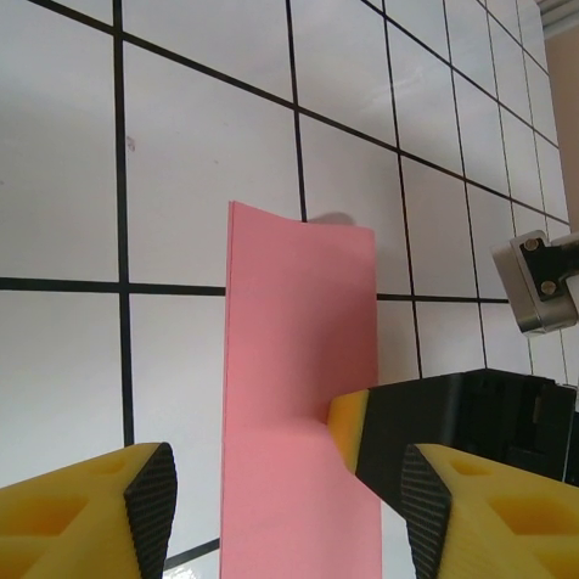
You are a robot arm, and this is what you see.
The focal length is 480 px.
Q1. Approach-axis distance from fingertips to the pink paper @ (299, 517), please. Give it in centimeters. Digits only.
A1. 8.1

